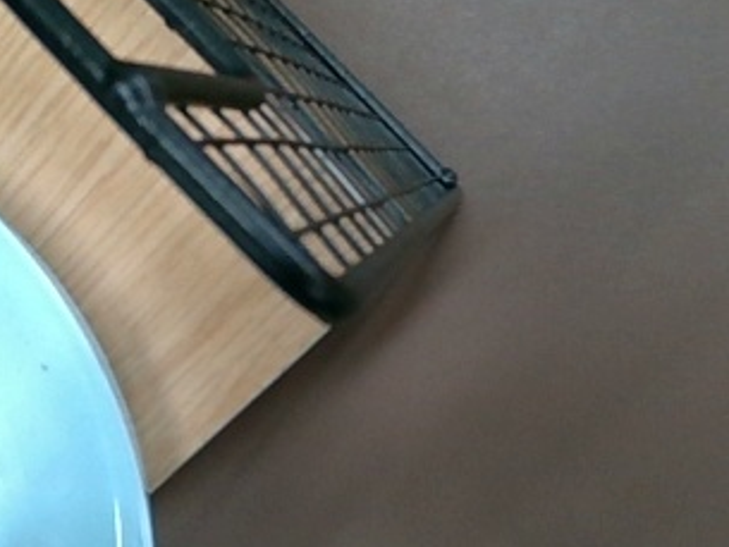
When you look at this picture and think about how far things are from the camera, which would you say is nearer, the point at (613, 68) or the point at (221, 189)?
point at (221, 189)
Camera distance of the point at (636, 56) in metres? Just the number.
0.317
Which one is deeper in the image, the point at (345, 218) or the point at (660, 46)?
point at (660, 46)
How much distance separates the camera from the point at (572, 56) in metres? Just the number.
0.320
